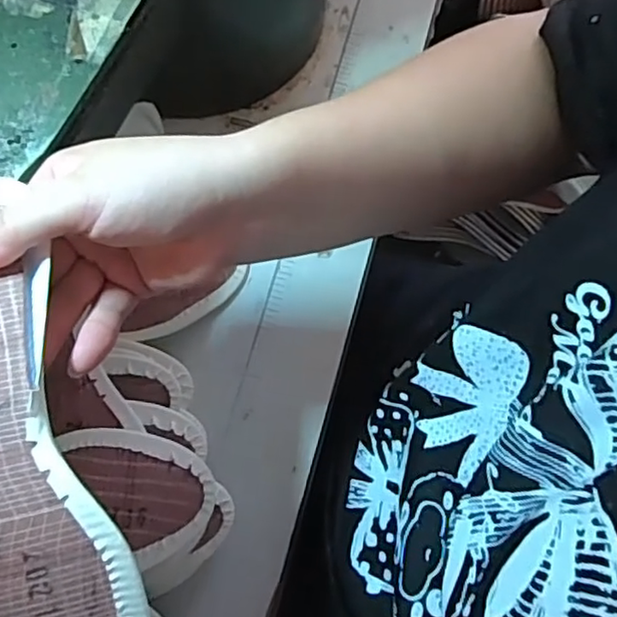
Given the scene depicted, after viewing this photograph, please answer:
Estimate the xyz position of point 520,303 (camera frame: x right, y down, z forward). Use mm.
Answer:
(89, -3, 284)

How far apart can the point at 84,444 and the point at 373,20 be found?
0.415 m

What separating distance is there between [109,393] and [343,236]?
6.42 inches

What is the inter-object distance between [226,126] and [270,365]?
0.193m

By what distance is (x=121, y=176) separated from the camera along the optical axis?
241 mm

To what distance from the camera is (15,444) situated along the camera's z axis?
23.0 centimetres

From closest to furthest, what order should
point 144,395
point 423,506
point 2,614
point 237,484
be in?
point 2,614, point 423,506, point 144,395, point 237,484

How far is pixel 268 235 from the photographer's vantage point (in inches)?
10.98

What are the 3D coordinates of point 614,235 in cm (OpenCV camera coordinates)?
(11.2, -2.8, 24.8)

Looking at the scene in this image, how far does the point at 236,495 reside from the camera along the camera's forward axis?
421 millimetres

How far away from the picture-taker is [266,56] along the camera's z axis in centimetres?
49.8

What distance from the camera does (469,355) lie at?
0.309m

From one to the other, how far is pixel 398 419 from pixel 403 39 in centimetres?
32.9

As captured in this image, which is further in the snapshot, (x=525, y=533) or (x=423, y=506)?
(x=423, y=506)

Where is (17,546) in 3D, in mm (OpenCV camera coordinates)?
(-108, 87, 224)

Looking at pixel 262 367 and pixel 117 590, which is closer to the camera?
pixel 117 590

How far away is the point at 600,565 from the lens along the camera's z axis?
0.200m

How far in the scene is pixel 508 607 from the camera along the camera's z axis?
0.218m

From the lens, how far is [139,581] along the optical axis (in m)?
0.236

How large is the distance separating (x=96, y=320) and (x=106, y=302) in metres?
0.013

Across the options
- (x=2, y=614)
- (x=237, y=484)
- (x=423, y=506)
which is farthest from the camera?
(x=237, y=484)

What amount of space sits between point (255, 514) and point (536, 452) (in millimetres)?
223

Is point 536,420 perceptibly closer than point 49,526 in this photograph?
No
